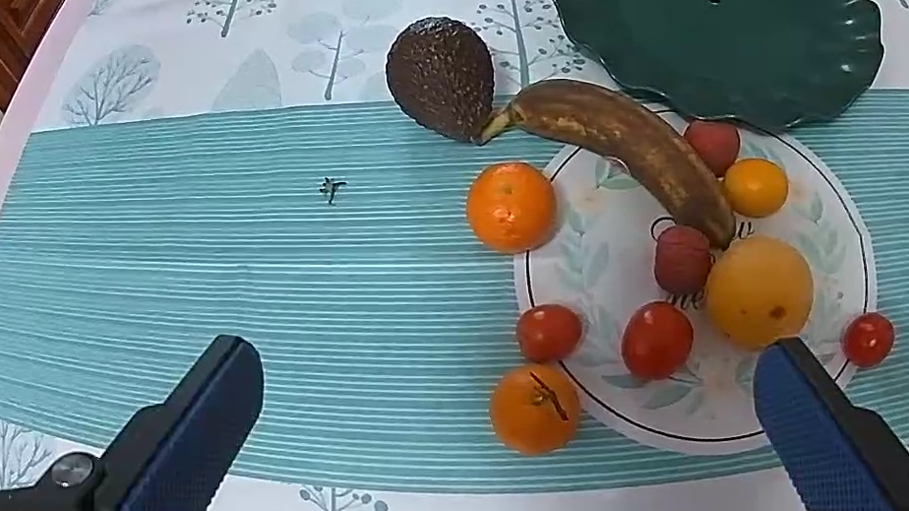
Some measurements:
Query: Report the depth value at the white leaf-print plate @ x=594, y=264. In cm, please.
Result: It's 31.2 cm away.
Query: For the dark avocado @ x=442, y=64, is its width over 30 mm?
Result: yes
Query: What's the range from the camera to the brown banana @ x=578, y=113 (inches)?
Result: 12.9 in or so.
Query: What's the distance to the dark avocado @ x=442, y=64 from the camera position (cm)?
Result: 32.0 cm, roughly.
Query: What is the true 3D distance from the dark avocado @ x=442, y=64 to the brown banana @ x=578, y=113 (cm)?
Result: Around 7.9 cm, point to point.
